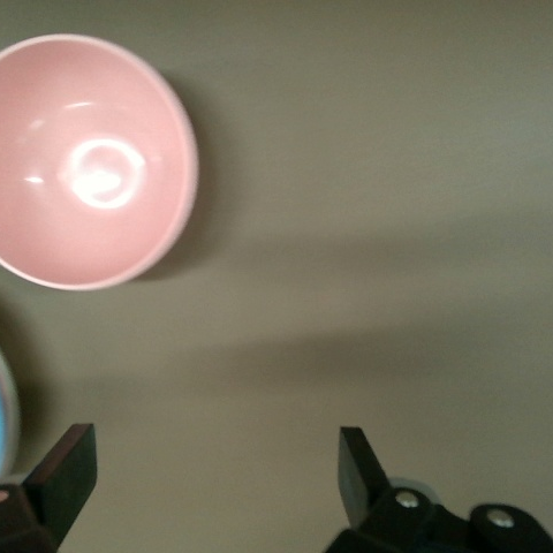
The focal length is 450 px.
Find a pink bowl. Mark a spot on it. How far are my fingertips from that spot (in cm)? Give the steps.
Where the fingertips would meet: pixel (221, 440), depth: about 16.4 cm
Pink bowl: pixel (69, 156), depth: about 28.2 cm
Forward = object depth - fingertip depth = 28.2 - 16.4 = 11.8 cm
Right of the fingertips: about -10.4 cm
Down from the fingertips: about -13.7 cm
Total distance = sqrt(forward^2 + right^2 + down^2) = sqrt(11.8^2 + (-10.4)^2 + (-13.7)^2) = 20.9 cm
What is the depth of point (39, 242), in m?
0.274
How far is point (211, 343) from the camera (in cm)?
31.2
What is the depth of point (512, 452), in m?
0.322
